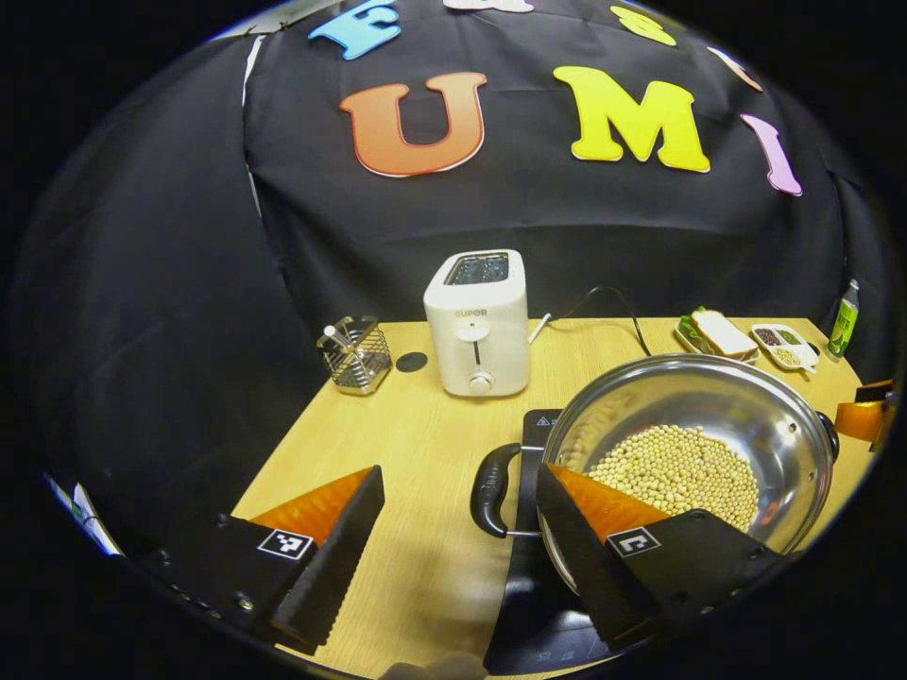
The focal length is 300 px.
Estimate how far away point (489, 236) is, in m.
0.543
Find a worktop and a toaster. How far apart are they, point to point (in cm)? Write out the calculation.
Worktop: at (391, 454), depth ≈ 32.4 cm
Toaster: at (479, 320), depth ≈ 32.4 cm
Offset across the image ≈ 20.2 cm
Depth offset = 32.4 - 32.4 = 0.0 cm
Distance = sqrt(offset across the image^2 + depth offset^2) = sqrt(20.2^2 + 0.0^2) = 20.2 cm
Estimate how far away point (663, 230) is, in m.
0.480
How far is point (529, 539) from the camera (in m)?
0.178
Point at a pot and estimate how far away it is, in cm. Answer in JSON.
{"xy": [691, 454], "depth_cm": 19.5}
